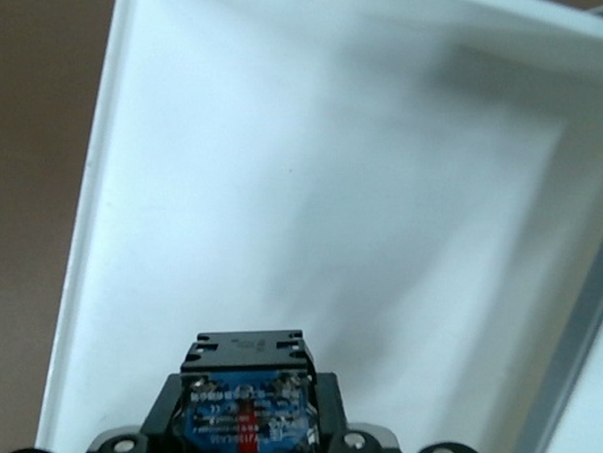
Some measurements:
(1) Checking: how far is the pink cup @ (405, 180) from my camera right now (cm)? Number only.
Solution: Not visible.
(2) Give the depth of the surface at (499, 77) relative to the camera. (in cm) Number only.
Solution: 21.8
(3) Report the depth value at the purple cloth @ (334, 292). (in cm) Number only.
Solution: No purple cloth in this image.
